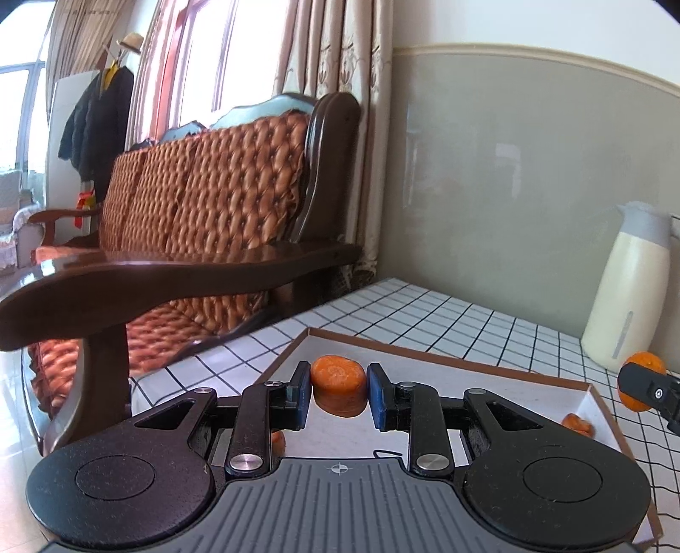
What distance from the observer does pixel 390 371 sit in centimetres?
31.6

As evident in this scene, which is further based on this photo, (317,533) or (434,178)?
(434,178)

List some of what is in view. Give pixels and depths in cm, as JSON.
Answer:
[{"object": "thick orange carrot chunk", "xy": [339, 379], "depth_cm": 13.2}]

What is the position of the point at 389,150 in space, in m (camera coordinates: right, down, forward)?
(0.113, -0.329, 0.667)

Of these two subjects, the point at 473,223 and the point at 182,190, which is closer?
the point at 473,223

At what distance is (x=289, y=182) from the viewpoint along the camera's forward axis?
599 millimetres

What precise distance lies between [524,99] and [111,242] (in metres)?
1.637

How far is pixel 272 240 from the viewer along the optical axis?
0.605 m

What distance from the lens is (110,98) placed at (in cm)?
134.0

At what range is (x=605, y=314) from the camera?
0.368 m

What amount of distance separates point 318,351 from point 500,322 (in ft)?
1.187

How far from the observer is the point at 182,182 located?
2.821 ft

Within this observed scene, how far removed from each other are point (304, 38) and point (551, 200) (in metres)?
0.697

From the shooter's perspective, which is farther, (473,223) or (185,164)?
(185,164)

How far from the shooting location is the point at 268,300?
622 mm

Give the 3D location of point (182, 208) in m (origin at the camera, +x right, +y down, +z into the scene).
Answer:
(-0.463, -0.254, 0.830)

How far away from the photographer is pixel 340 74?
2.030 ft

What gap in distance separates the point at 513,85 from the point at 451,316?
487 mm
